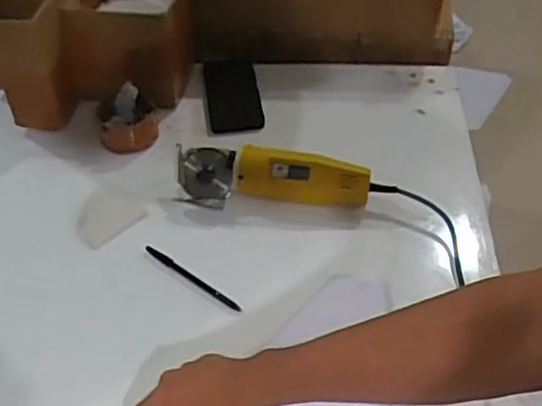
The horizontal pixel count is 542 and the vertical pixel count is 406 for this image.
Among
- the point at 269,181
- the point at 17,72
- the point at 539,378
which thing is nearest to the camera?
the point at 539,378

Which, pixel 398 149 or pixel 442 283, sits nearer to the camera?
pixel 442 283

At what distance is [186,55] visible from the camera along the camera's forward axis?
3.508 ft

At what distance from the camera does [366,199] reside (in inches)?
32.45

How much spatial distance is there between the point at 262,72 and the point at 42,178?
37.5 cm

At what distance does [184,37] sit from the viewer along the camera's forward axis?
1029mm

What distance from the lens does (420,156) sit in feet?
3.361

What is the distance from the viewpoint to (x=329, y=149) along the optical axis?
1006 millimetres

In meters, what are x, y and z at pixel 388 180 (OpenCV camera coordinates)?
(0.185, -0.036, 1.043)

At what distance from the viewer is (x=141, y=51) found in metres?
1.033

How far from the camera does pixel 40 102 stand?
3.063 feet

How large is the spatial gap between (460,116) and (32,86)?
623 mm

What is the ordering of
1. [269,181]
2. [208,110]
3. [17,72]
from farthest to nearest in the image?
[208,110] → [17,72] → [269,181]

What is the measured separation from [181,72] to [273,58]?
0.521 ft

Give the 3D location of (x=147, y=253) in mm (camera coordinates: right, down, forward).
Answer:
(-147, 60, 792)

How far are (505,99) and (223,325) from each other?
6.470ft

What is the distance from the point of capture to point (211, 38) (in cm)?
104.4

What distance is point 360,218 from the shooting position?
2.709 ft

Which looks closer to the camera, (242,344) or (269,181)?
(242,344)

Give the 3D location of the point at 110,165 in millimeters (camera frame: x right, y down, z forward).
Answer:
(-221, -51, 912)

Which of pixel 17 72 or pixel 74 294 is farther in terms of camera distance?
pixel 17 72

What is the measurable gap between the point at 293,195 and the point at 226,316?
17.9 centimetres

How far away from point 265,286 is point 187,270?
0.314 feet
